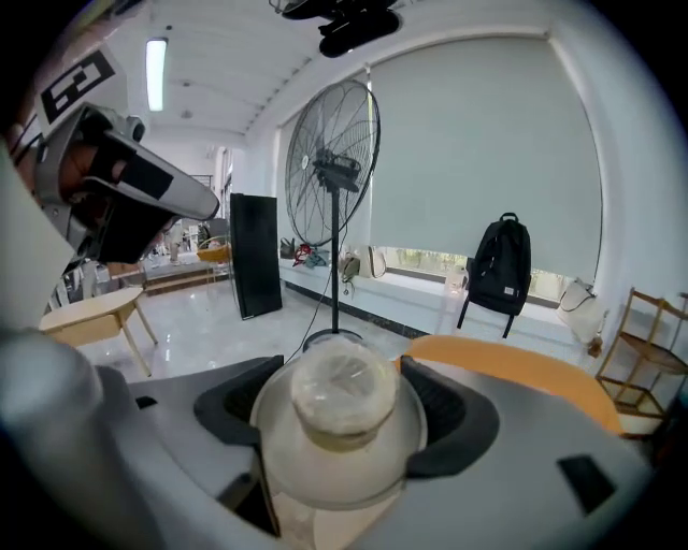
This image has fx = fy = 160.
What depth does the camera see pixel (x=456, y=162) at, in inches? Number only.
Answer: 30.9
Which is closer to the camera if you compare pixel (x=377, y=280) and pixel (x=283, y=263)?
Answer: pixel (x=377, y=280)
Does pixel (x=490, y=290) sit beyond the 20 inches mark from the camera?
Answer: Yep
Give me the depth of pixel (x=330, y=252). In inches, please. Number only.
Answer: 61.2
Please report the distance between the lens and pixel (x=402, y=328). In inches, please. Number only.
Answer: 42.3
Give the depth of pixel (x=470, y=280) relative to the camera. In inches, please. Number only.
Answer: 30.7
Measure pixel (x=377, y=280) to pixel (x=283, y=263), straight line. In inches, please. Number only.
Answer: 54.5
